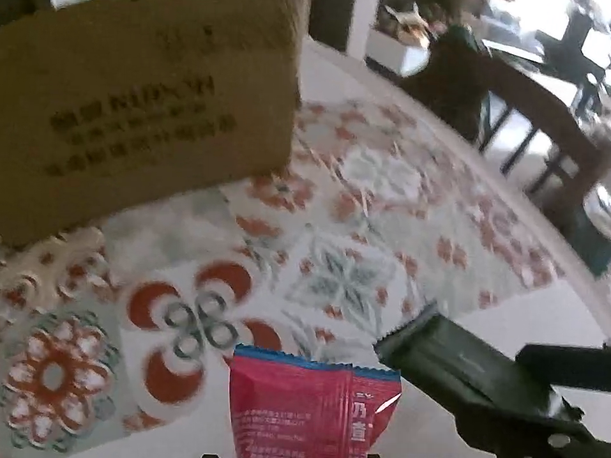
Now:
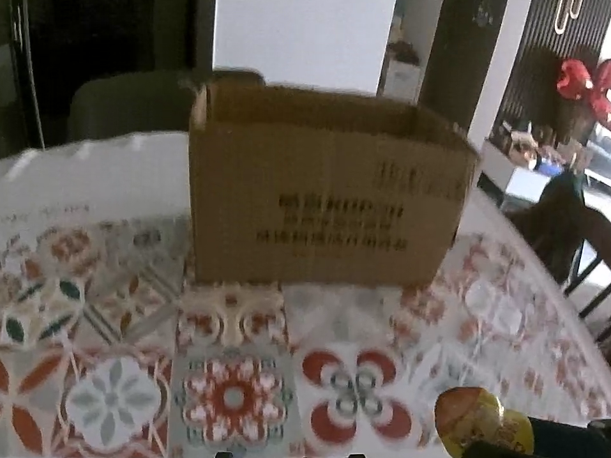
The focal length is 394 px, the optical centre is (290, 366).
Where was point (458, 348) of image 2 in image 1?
[336, 231]
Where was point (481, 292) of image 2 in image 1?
[362, 160]
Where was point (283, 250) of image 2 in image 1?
[84, 178]
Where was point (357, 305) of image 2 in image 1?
[195, 214]
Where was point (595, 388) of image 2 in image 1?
[535, 247]
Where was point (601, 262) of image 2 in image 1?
[515, 112]
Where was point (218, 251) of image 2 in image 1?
[13, 209]
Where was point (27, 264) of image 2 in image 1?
out of view
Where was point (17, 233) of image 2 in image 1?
out of view
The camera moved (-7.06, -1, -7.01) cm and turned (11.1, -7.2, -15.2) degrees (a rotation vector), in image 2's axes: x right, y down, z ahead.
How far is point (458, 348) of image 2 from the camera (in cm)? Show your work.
In image 1: (336, 231)
Lens distortion: too large to triangulate
Estimated depth ~ 33.1 cm
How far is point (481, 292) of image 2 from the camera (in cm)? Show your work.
In image 1: (362, 160)
Lens distortion: too large to triangulate
Estimated depth ~ 38.6 cm
